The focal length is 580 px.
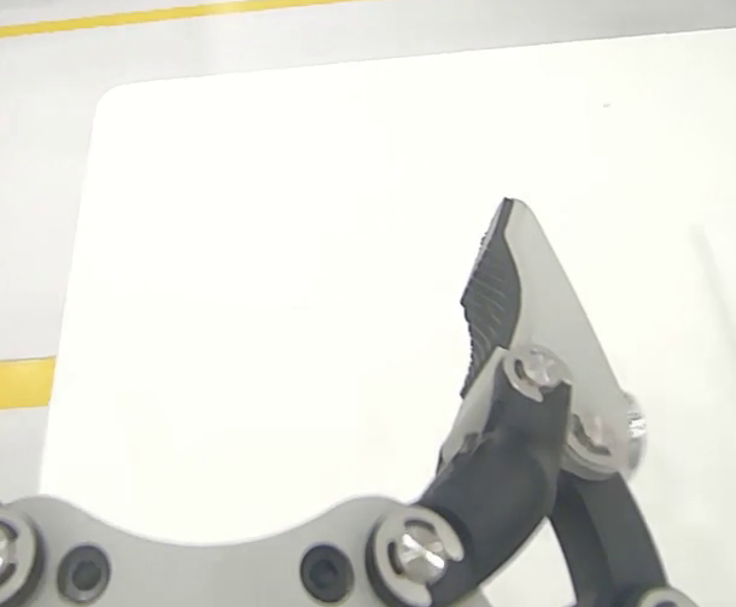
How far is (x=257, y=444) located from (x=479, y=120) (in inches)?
12.00

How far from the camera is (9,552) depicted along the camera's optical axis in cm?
6.0

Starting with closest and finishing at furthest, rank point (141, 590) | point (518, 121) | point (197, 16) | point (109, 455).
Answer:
point (141, 590), point (109, 455), point (518, 121), point (197, 16)

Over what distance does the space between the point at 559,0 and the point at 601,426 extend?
2407 mm

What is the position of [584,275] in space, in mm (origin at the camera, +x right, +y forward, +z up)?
(127, 389, 19)

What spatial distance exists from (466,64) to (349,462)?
0.365 metres

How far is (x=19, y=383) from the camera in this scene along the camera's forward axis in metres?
1.076

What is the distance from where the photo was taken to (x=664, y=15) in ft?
6.827

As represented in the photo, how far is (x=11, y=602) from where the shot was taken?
5.7 cm

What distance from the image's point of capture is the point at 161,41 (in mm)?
1853

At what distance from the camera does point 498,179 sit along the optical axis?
1.415 feet

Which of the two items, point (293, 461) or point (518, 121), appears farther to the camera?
point (518, 121)

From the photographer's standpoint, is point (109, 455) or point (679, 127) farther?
point (679, 127)

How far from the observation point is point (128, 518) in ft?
0.916

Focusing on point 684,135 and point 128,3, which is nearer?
point 684,135

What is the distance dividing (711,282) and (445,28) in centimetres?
186.1

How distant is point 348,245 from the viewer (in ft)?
1.261

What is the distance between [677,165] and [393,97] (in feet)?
0.678

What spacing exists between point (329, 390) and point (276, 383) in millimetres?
28

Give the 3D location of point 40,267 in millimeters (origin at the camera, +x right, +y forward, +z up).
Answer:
(-758, 1243, 65)

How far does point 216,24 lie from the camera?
1.948 metres

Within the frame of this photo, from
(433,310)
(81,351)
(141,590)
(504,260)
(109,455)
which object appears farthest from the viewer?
(433,310)

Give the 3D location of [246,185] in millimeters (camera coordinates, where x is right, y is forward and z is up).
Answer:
(-84, 407, 83)
